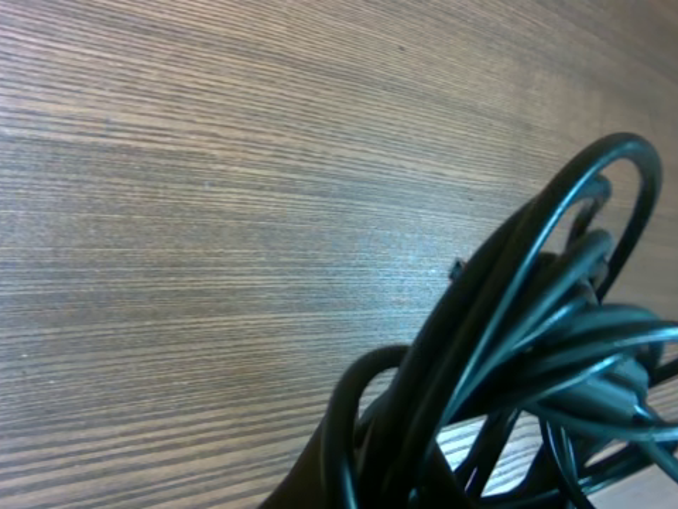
[INFO] range to the spot at pixel (239, 357) (inches): 9.4
[INFO] the spot at pixel (274, 20) / the spot at pixel (658, 37) distance (inches): 16.0
[INFO] greater camera distance (the spot at pixel (161, 118), the spot at pixel (658, 37)): spot at pixel (658, 37)
[INFO] straight-line distance the spot at pixel (165, 91) to the spot at pixel (239, 357) (inches): 5.2
